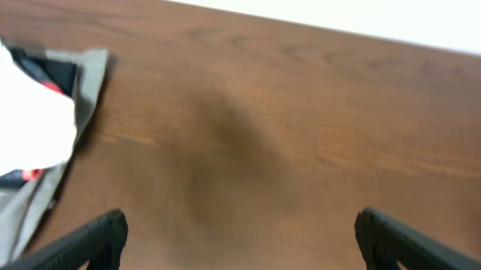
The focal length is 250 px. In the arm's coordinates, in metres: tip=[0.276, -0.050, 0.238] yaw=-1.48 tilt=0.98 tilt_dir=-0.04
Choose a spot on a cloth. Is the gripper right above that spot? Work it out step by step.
Cloth: at (25, 203)
Spot straight below the gripper: (204, 255)
Error right in the picture ≈ -0.207 m
Error up in the picture ≈ 0.048 m
Picture right, in the arm's axes = (cos(yaw), sin(yaw)) = (cos(-1.48), sin(-1.48)) = (0.091, -0.996)
Picture up, in the arm's axes = (-sin(yaw), cos(yaw)) = (0.996, 0.091)
Move = error right × picture right + error up × picture up = -0.207 × (0.091, -0.996) + 0.048 × (0.996, 0.091) = (0.029, 0.211) m
Target = tip + move = (0.276, -0.050) + (0.029, 0.211) = (0.305, 0.161) m
Distance to move = √(0.029² + 0.211²) = 0.213 m
Lined up (within 0.02 m)? 0.213 ≥ 0.02, so no
